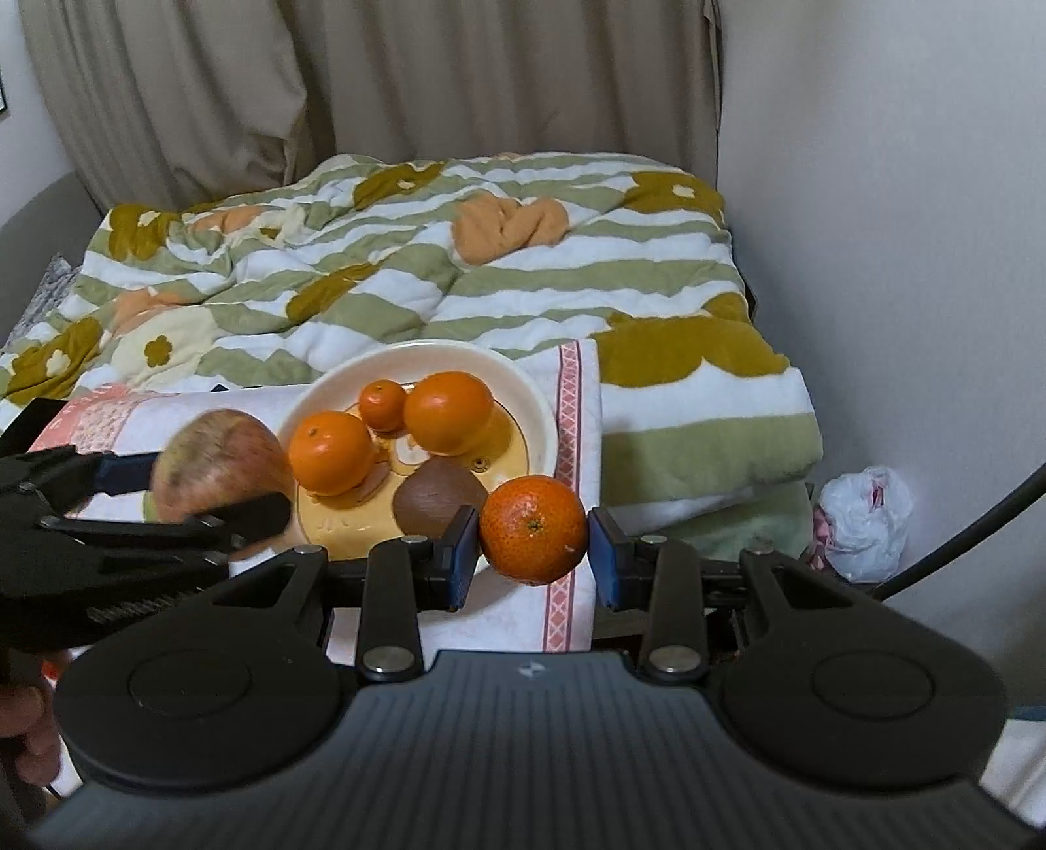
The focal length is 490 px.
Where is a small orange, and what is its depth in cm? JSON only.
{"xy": [381, 403], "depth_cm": 32.6}
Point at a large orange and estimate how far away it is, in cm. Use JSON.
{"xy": [448, 414], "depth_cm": 29.5}
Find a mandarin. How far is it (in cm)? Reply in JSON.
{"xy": [533, 528], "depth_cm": 12.9}
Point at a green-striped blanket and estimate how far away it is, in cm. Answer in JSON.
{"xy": [418, 262], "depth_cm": 76.7}
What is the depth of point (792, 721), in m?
0.04
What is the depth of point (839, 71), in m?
0.48
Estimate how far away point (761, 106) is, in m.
0.78
